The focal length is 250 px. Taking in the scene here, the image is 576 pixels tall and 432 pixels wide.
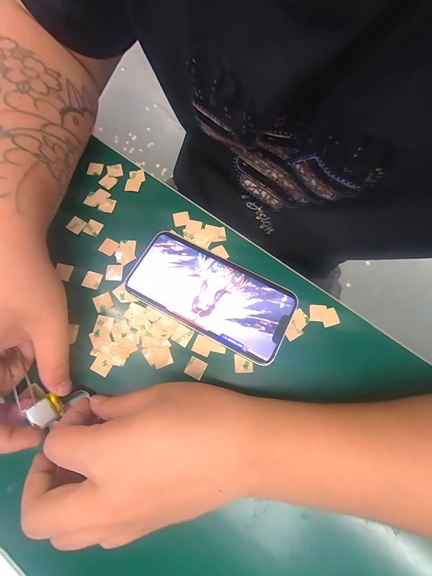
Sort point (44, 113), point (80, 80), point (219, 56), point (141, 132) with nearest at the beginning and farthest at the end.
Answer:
point (219, 56), point (44, 113), point (80, 80), point (141, 132)

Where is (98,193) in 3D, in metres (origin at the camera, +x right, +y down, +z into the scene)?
(-0.121, -0.097, 0.262)

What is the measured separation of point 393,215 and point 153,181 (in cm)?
22.0

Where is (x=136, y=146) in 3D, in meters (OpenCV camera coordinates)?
(-0.389, -0.691, 1.243)

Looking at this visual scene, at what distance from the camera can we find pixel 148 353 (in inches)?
8.43

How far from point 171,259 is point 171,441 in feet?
0.485

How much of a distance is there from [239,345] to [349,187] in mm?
143

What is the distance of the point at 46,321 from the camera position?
0.172 m

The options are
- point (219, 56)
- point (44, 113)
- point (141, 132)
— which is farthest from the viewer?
point (141, 132)

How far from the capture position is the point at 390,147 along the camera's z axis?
5.46 inches

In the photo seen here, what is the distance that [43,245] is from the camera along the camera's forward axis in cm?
18.9

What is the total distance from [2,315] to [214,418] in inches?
5.56

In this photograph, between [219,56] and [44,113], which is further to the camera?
[44,113]

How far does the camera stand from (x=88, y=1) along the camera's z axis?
196 millimetres

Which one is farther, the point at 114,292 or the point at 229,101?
the point at 114,292

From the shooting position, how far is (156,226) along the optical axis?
0.832 feet

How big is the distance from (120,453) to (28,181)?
0.199 meters

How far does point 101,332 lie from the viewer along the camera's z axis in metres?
0.219

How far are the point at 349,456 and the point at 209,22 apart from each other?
274mm

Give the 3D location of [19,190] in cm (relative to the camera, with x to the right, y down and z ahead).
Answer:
(-14.2, -7.0, 18.3)

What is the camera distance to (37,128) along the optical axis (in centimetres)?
20.8

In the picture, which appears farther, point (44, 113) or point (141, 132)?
point (141, 132)

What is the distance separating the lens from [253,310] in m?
0.220
